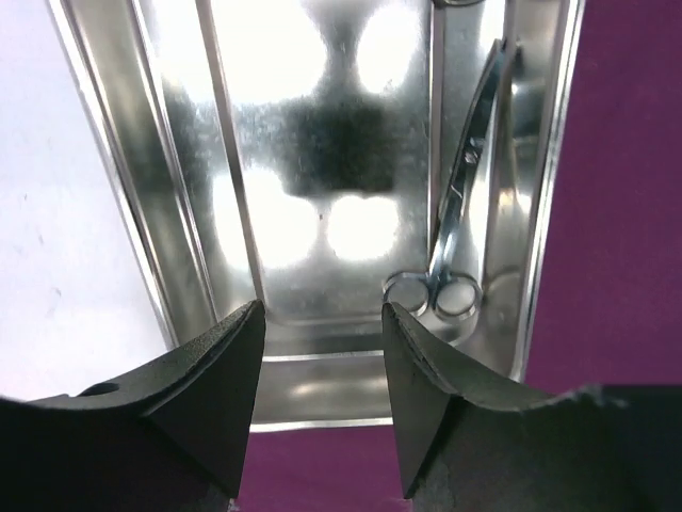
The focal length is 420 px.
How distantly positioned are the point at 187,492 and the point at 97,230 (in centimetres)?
17.3

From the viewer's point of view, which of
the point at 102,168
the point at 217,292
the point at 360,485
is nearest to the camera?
the point at 102,168

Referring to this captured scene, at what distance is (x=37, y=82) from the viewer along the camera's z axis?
0.18 m

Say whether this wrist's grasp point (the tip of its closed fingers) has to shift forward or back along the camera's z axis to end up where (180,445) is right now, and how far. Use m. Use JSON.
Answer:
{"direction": "back", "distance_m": 0.077}

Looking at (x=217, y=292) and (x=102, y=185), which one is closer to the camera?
(x=102, y=185)

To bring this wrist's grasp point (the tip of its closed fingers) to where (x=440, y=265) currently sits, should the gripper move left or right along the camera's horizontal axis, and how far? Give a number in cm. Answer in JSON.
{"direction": "right", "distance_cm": 5.7}

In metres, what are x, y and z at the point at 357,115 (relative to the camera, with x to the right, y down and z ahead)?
(0.008, -0.063, 0.181)

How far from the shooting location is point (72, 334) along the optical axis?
241 mm

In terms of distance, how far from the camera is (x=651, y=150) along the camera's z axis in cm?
18.8

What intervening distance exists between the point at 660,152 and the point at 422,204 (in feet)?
0.36

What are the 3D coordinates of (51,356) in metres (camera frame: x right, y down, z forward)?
(-0.173, 0.058, 0.250)

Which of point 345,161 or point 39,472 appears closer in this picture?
point 39,472

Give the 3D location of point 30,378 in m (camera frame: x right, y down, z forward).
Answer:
(-0.192, 0.073, 0.258)

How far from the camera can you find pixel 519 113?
0.592ft

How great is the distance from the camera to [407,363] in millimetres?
97

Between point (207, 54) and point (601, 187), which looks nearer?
point (207, 54)

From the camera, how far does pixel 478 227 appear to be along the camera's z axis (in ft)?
0.67

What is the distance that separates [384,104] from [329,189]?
4.5 centimetres

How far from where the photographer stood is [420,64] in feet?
0.56

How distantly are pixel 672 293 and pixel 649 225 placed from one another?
0.155 ft

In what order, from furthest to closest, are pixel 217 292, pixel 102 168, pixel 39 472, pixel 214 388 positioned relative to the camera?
pixel 217 292, pixel 102 168, pixel 214 388, pixel 39 472

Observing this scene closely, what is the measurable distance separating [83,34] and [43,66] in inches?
0.95

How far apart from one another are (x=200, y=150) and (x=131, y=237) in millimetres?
55

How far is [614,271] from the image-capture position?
0.711 feet

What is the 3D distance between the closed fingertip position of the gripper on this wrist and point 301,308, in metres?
0.08

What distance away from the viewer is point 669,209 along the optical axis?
20.1 centimetres

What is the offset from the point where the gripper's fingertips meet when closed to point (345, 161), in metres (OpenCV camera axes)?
(0.008, -0.062, 0.041)
